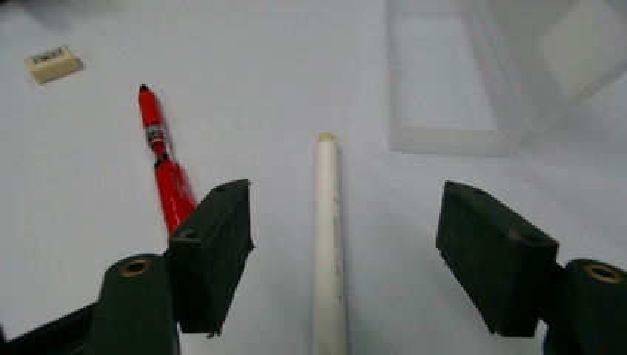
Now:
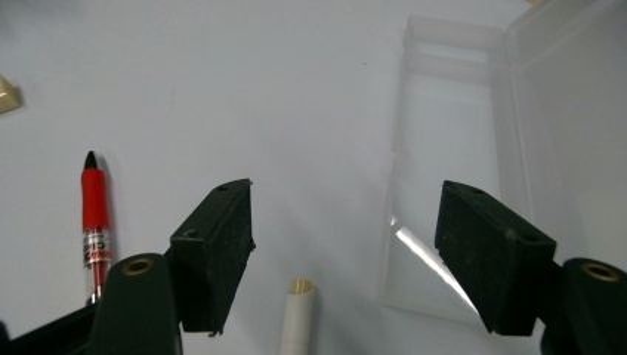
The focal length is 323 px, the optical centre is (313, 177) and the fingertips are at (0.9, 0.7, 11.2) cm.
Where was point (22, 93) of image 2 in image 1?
[82, 61]
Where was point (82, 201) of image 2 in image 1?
[141, 111]
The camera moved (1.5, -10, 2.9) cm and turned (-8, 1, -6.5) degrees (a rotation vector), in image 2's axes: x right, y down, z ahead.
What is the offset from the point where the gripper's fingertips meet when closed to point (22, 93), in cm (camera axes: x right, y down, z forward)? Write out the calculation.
Match in image 1: (82, 61)
Lens distortion: small
With the camera's turn undone = (82, 61) rotated by (8, -1, 6.5) degrees = (75, -24)
Shift in y = -24 - 93 = -117 px
Pixels from centre = -24 - 177 = -201 px
Depth = (focal length * move down - pixels from centre * move ahead) / shift = (323 * (-10) - (-201) * 2.9) / (-117) = (-3230 - (-582.9)) / (-117) = -2647.1 / (-117) = 22.6 cm
Right of the camera = (x - centre x) * depth / focal length = (22 - 313) * 22.6 / 323 = -20.4 cm
Down from the camera = (y - centre y) * depth / focal length = (93 - 177) * 22.6 / 323 = -5.9 cm
From the fingertips = (right, down, depth) - fingertips = (-20.4, -5.9, 22.6) - (0.9, 0.7, 11.2) = (-21.3, -6.6, 11.4) cm
Between the fingers? no
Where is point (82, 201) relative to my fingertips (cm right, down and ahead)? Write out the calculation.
Match in image 1: (141, 111)
Lens distortion: small
With the camera's turn undone = (141, 111) rotated by (8, -1, 6.5) degrees = (138, 41)
Shift in y = 41 - 201 = -160 px
Pixels from centre = 41 - 177 = -136 px
Depth = (focal length * move down - pixels from centre * move ahead) / shift = (323 * (-10) - (-136) * 2.9) / (-160) = (-3230 - (-394.4)) / (-160) = -2835.6 / (-160) = 17.7 cm
Right of the camera ~ -12.8 cm
Down from the camera ~ 1.4 cm
From the fingertips = (right, down, depth) - fingertips = (-12.8, 1.4, 17.7) - (0.9, 0.7, 11.2) = (-13.7, 0.7, 6.5) cm
Between the fingers? no
